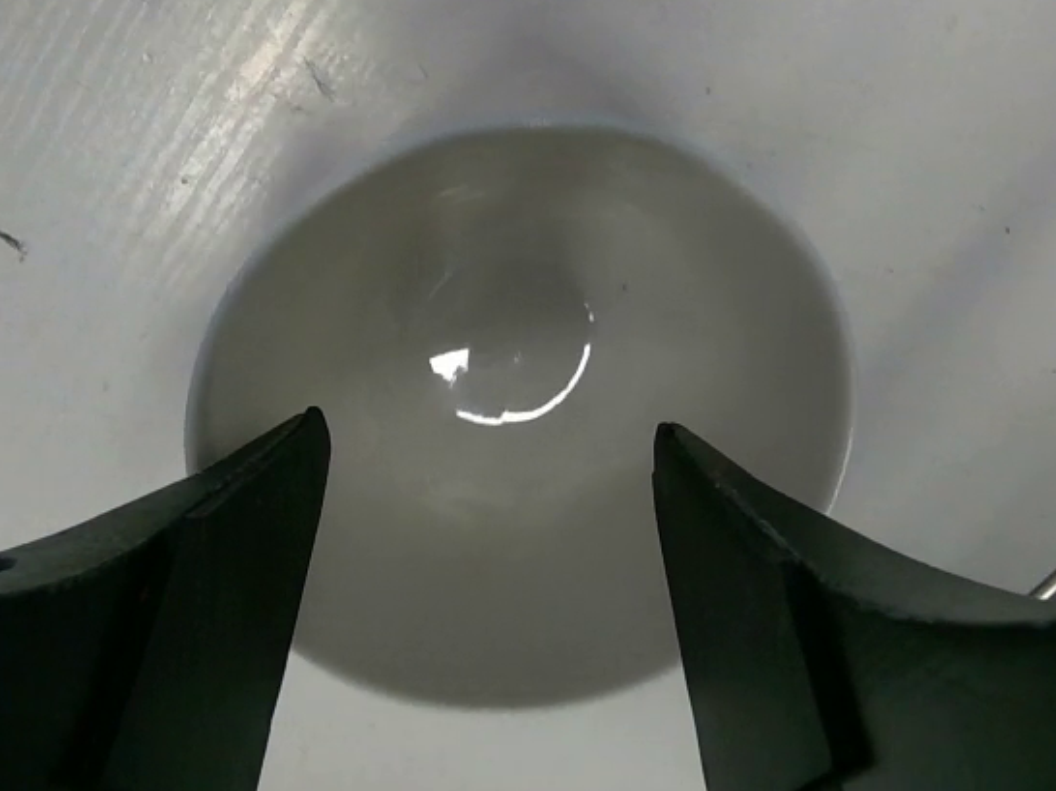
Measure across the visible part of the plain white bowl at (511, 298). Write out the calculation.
True span ≈ 12.4 cm
Opposite edges: (387, 159), (675, 656)
Span in pixels = √((675 − 387)² + (656 − 159)²) = 574 px
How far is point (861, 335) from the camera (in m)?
0.21
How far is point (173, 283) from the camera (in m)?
0.18
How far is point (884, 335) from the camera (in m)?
0.21
